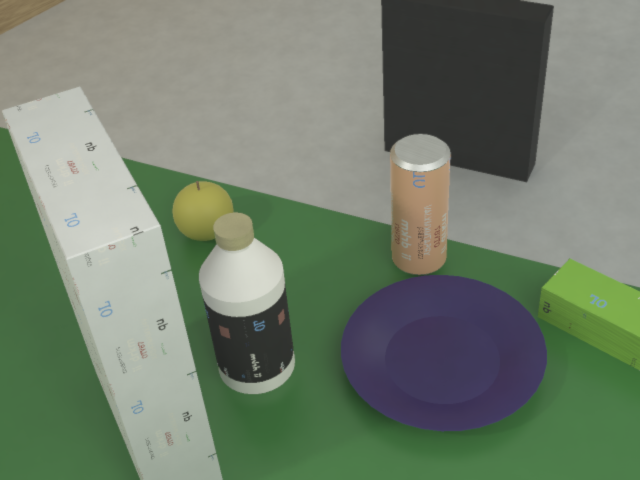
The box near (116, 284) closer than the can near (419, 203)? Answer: yep
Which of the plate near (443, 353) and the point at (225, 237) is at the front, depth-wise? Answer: the point at (225, 237)
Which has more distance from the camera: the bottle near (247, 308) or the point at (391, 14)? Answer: the point at (391, 14)
